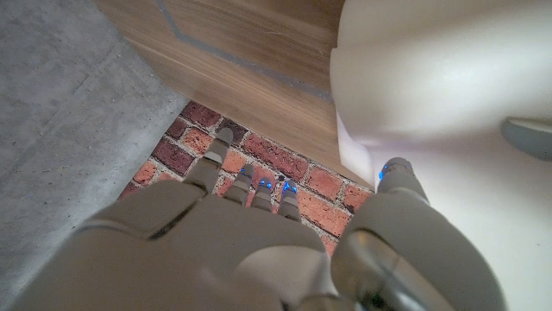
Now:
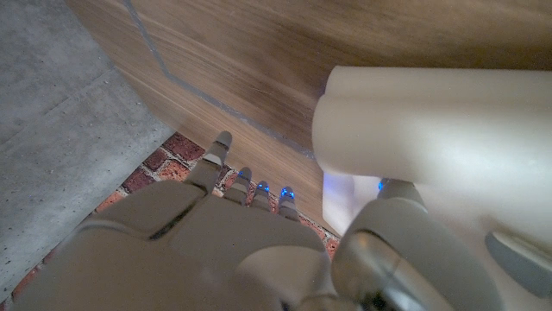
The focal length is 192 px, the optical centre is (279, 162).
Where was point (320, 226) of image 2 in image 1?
[337, 174]
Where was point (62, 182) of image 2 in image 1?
[100, 157]
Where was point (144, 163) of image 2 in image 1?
[167, 133]
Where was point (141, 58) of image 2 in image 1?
[151, 21]
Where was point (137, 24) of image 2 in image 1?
out of view
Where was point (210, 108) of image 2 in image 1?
[224, 65]
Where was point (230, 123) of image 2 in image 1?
[245, 79]
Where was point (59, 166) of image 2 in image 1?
[94, 142]
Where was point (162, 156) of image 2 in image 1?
[182, 125]
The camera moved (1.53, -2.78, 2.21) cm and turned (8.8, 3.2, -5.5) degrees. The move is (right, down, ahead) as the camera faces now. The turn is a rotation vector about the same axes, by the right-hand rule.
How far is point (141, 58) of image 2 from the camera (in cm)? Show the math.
Match in image 1: (151, 21)
Lens distortion: small, but non-square pixels can throw off triangulation
Depth by eye ≈ 32.7 cm
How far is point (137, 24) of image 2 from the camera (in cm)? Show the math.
Match in image 1: out of view, so can't triangulate
Depth by eye ≈ 25.5 cm
